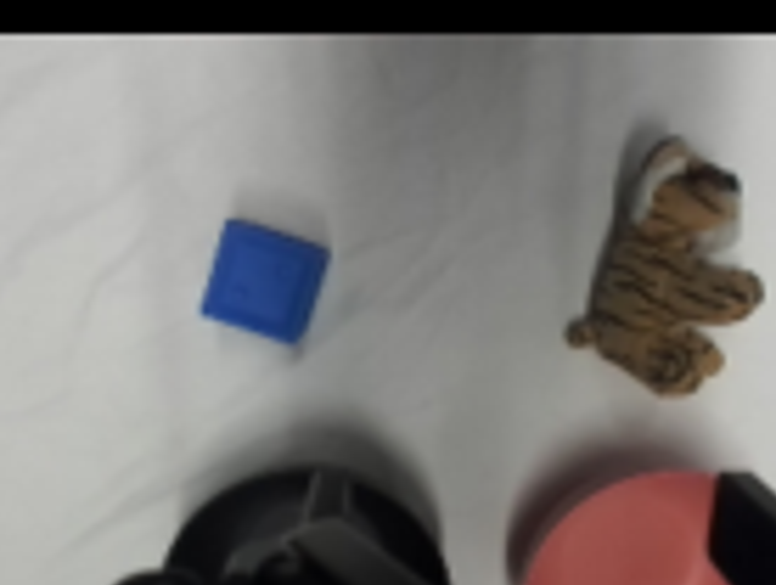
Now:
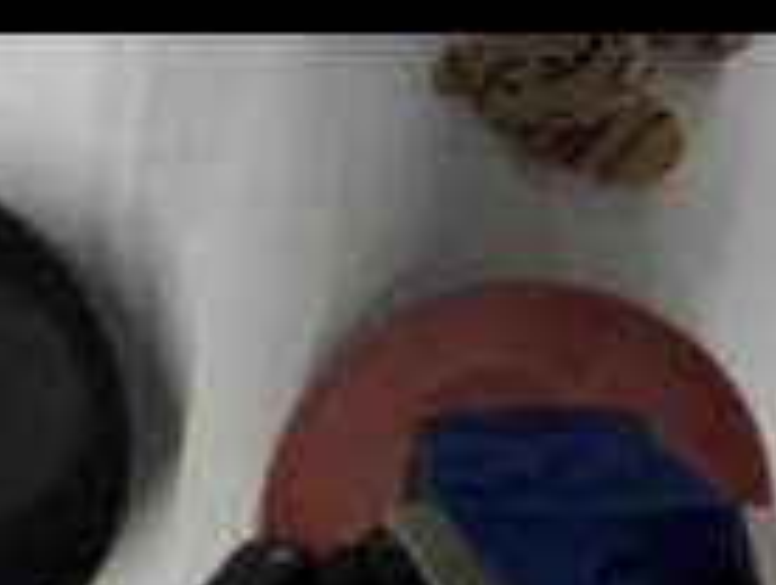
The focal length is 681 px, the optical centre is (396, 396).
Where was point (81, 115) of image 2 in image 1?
[360, 393]
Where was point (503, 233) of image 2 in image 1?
[610, 415]
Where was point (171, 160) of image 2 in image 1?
[413, 409]
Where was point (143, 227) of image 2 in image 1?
[401, 448]
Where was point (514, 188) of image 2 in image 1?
[613, 389]
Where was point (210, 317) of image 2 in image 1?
[446, 491]
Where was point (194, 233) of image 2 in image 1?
[431, 446]
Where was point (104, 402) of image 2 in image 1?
[392, 549]
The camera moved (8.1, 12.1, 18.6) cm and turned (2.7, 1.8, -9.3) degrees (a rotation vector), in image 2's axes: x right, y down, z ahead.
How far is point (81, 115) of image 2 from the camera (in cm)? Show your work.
In image 1: (360, 393)
Lens distortion: small
With the camera's turn undone = (360, 393) rotated by (-2.7, -1.8, 9.3) degrees = (337, 417)
Shift in y = 417 - 115 = 302 px
Pixels from centre = 417 - 396 = 21 px
Depth = (focal length * move down - pixels from centre * move ahead) / shift = (681 * 12.1 - 21 * 18.6) / 302 = (8240.1 - 390.6) / 302 = 7849.5 / 302 = 26.0 cm
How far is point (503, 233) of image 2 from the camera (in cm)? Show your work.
In image 1: (610, 415)
Lens distortion: small
With the camera's turn undone = (610, 415) rotated by (-2.7, -1.8, 9.3) degrees = (579, 479)
Shift in y = 479 - 233 = 246 px
Pixels from centre = 479 - 396 = 83 px
Depth = (focal length * move down - pixels from centre * move ahead) / shift = (681 * 12.1 - 83 * 18.6) / 246 = (8240.1 - 1543.8) / 246 = 6696.3 / 246 = 27.2 cm
